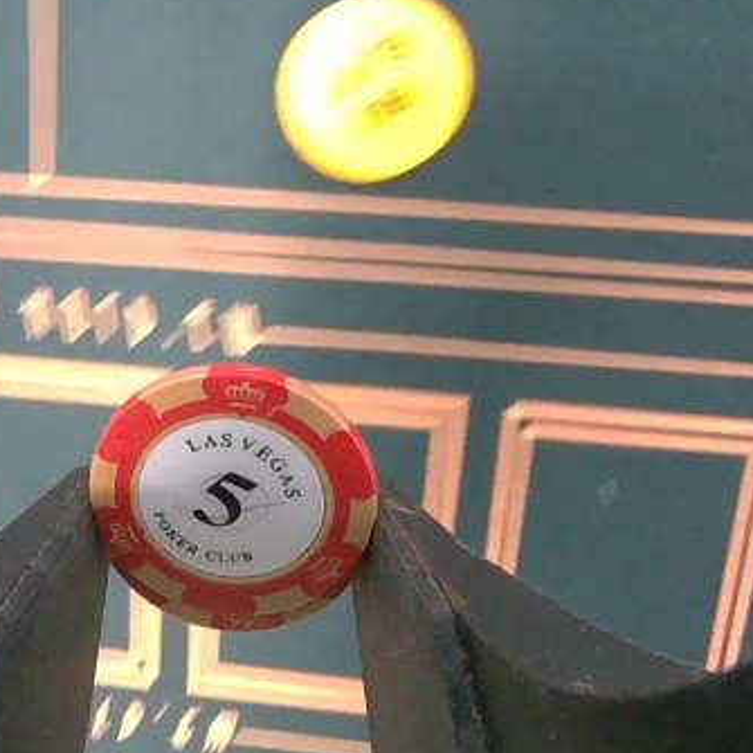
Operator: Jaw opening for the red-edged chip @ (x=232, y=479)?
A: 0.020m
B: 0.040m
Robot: B
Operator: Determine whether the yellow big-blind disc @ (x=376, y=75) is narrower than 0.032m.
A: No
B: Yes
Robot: A
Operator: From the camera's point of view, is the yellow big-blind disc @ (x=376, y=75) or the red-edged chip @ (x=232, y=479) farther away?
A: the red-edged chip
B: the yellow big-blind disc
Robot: B
